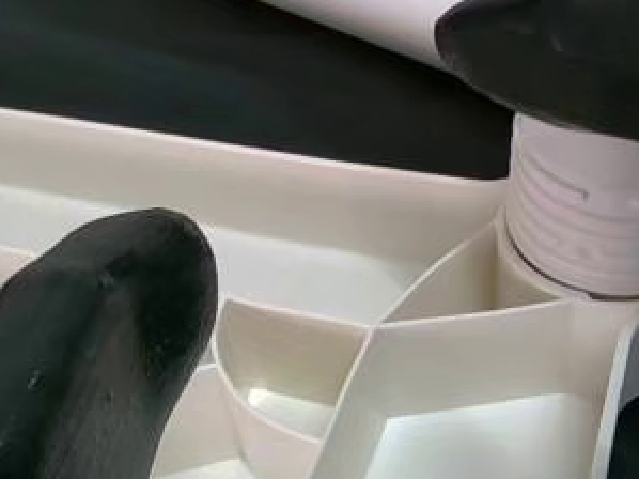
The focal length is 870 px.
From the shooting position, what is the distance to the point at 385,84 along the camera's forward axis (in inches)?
13.21

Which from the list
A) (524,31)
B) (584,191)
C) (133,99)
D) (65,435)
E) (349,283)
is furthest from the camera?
(133,99)

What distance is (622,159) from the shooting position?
0.172 m

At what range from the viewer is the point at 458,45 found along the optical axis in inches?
6.08

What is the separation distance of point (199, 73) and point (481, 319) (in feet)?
0.659

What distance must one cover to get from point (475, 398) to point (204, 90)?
188mm

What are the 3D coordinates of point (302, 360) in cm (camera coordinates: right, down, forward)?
(-0.4, 2.9, 22.0)

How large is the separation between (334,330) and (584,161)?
0.237 feet

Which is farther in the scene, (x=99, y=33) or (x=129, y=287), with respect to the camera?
(x=99, y=33)

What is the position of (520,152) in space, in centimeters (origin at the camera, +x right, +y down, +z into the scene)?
(4.6, -2.0, 19.5)

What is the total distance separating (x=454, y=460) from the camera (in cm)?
20.3

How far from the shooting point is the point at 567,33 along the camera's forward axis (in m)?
0.136

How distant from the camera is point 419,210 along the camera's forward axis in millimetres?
242

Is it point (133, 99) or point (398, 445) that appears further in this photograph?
point (133, 99)

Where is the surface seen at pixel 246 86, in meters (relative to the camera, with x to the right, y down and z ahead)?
(-0.029, -0.062, 0.349)

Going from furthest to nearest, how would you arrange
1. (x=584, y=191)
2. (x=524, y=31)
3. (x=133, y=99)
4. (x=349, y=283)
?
(x=133, y=99) → (x=349, y=283) → (x=584, y=191) → (x=524, y=31)

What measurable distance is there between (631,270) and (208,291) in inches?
4.64

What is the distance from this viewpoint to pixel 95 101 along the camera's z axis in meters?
0.352

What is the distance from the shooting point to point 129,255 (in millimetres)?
88

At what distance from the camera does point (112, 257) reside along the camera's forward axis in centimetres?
8.6

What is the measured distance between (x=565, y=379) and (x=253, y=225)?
0.106m

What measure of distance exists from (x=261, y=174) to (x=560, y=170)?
0.102 metres

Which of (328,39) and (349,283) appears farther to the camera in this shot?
(328,39)
